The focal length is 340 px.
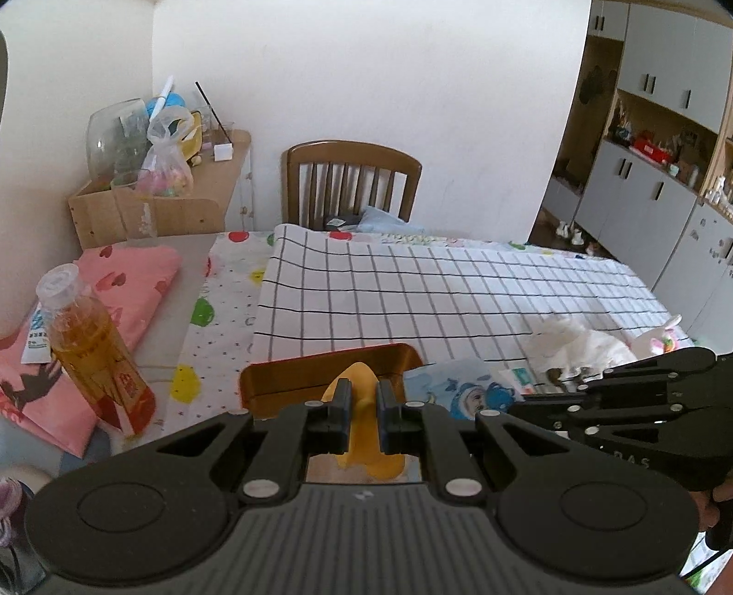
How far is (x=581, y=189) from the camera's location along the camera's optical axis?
2.421 m

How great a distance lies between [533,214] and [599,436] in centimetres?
159.3

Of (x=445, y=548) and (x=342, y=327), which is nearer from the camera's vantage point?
(x=445, y=548)

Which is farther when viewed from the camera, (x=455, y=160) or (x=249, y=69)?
(x=455, y=160)

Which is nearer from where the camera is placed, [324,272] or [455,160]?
[324,272]

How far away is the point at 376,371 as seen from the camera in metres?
0.379

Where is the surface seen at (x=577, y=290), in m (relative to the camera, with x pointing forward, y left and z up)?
(0.607, -0.427, 0.015)

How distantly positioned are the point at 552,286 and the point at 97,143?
2.992 feet

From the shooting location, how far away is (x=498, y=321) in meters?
0.502

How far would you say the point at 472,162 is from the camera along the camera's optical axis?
49.84 inches

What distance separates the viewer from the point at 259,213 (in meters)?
1.237

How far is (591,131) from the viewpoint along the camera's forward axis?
2.315 meters

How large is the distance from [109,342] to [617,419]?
36.0 centimetres

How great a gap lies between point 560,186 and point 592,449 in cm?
326.0

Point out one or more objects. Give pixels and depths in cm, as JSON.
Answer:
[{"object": "fluffy white cloth", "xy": [582, 345], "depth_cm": 39.4}, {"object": "smooth yellow rubber toy", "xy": [364, 440], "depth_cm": 12.3}, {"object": "folded pink fabric", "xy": [122, 283], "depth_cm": 42.8}, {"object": "checked cloth", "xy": [436, 292], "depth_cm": 53.8}]

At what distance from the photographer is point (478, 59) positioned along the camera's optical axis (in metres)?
0.987

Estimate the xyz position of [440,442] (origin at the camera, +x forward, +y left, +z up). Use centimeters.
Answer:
(7.7, -1.8, -3.5)

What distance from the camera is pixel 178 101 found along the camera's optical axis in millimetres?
813
